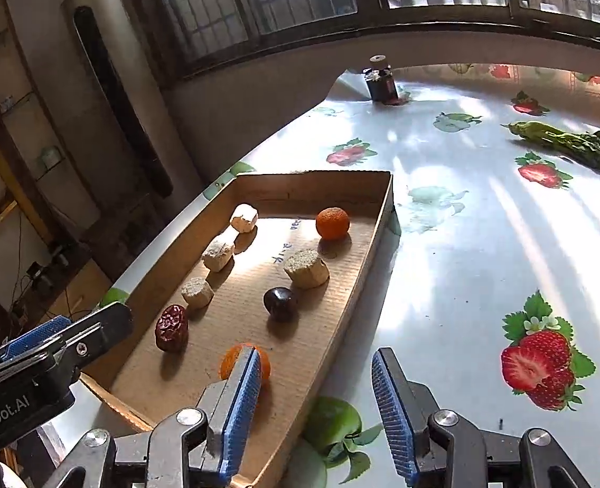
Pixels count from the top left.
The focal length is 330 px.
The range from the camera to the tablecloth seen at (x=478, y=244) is 25 cm.
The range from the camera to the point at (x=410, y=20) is 107 cm.
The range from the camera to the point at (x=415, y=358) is 20 cm.
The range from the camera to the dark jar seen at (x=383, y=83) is 57 cm.
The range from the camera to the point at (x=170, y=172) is 181 cm.
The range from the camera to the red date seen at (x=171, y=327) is 25 cm.
